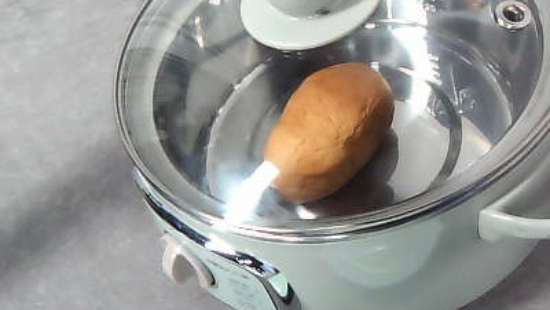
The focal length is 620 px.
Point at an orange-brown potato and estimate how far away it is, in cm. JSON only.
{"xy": [330, 131], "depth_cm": 34.4}
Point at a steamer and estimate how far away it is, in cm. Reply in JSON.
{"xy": [377, 281], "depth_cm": 29.9}
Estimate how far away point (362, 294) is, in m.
0.31
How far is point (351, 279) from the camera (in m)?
0.30
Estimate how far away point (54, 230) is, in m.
0.51
